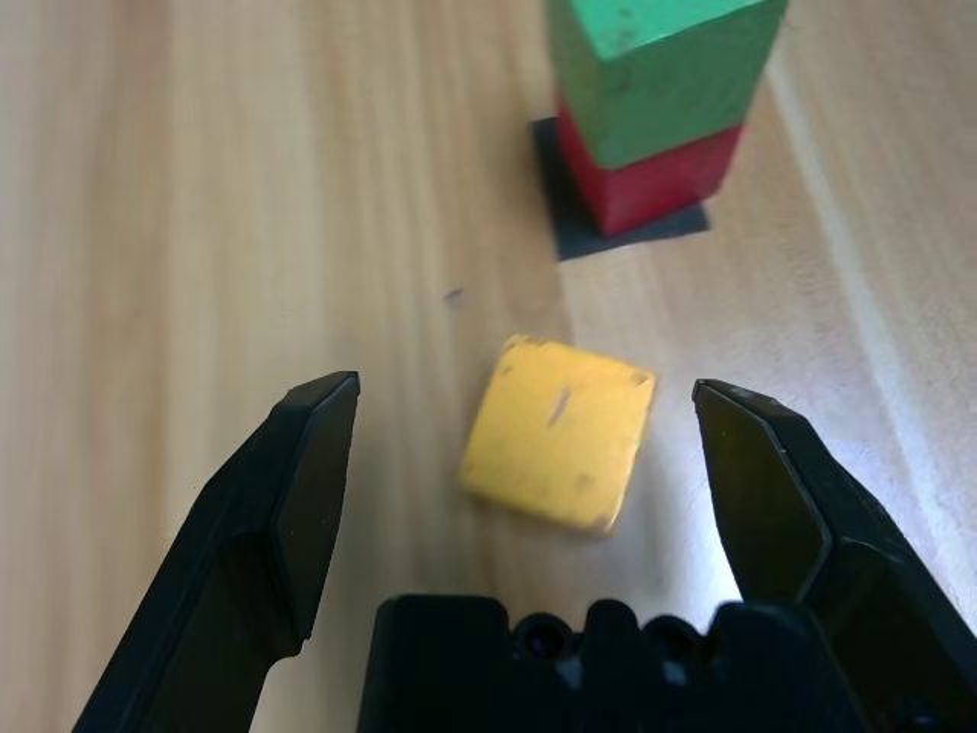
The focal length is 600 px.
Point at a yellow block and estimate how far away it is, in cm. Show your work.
Pixel: (557, 431)
Edges: (532, 512), (582, 352)
Size in the image = √((582 - 532)² + (512 - 352)²) = 168 px
True size ≈ 3.8 cm
Distance = focal length × true size / size in the image = 600 × 3.8 / 168 = 13.6 cm
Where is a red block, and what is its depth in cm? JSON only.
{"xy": [649, 190], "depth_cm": 16.9}
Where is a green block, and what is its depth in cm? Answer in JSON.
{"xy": [657, 75], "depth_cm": 12.6}
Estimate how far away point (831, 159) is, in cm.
18.3
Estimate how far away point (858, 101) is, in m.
0.187
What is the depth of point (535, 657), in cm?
6.2
